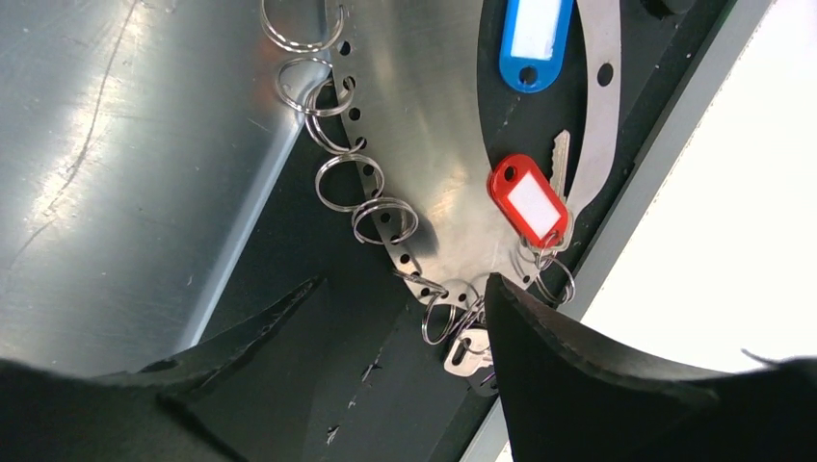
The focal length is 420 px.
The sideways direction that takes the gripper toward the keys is right.
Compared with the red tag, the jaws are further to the left in the image.
